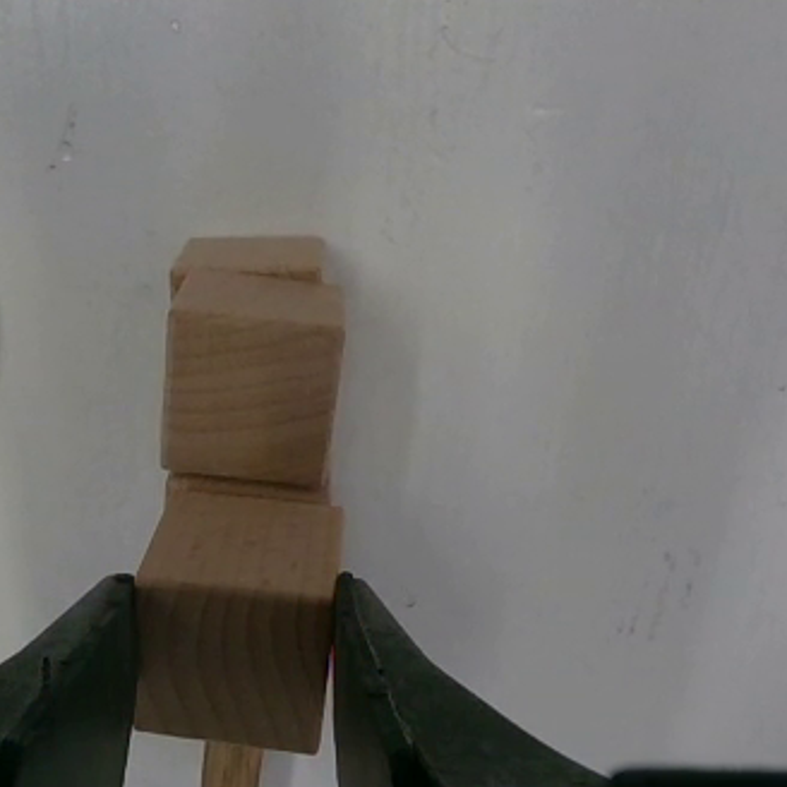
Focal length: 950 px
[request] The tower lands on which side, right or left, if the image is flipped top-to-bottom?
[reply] left
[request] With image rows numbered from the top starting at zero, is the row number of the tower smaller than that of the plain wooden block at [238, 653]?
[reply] yes
